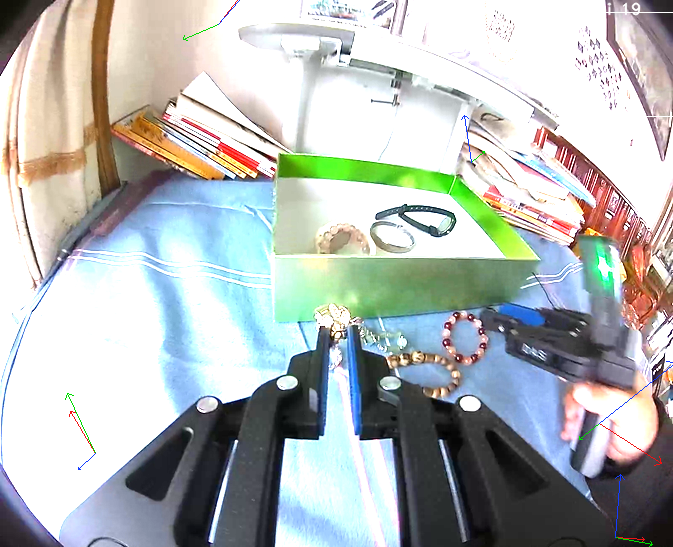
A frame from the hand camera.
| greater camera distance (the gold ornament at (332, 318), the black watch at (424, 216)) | The black watch. |
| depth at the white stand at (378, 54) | 7.1 inches. |
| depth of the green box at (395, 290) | 7.9 inches. |
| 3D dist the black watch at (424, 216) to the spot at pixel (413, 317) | 7.3 inches. |
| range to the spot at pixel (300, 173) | 12.7 inches. |
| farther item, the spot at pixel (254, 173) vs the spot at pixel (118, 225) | The spot at pixel (254, 173). |
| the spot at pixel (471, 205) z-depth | 13.2 inches. |
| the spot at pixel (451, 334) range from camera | 8.8 inches. |
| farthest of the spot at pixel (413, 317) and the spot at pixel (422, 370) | The spot at pixel (413, 317). |
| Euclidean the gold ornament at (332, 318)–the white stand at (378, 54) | 9.3 inches. |
